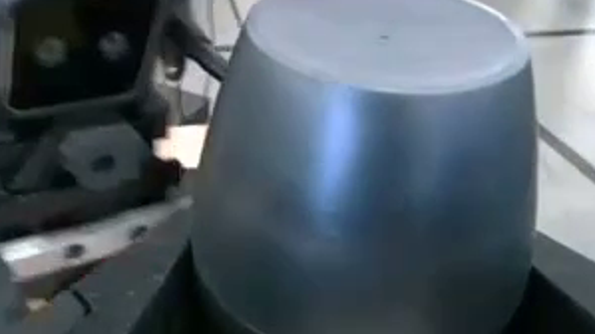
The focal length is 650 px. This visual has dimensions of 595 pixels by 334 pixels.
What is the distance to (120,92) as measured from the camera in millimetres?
194

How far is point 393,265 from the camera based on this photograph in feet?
0.229

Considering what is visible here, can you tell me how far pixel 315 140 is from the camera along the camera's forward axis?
0.222 ft

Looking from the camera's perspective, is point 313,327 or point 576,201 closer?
point 313,327

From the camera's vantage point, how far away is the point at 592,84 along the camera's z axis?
3.095 metres

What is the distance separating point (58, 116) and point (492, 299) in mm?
146

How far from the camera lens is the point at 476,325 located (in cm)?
7.6

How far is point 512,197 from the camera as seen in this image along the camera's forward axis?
0.073m

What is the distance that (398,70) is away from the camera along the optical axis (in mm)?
66

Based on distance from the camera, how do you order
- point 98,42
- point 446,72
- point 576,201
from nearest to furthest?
point 446,72 < point 98,42 < point 576,201

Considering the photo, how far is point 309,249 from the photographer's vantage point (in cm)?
7.0

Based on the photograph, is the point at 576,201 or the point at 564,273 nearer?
the point at 564,273

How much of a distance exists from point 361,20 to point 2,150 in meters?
0.140

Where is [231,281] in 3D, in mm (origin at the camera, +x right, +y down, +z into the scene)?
(-8, 13, 77)

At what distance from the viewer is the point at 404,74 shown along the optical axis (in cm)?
6.6

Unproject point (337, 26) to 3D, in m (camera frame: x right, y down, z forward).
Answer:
(0.005, -0.016, 0.074)

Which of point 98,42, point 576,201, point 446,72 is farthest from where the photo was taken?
point 576,201

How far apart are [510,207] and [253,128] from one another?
30mm

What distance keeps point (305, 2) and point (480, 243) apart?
1.37 inches

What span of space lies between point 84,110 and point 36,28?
3.2 centimetres

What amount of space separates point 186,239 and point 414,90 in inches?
1.70

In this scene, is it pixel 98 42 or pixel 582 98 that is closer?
pixel 98 42

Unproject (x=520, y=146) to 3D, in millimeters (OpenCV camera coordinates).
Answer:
(25, -2, 72)
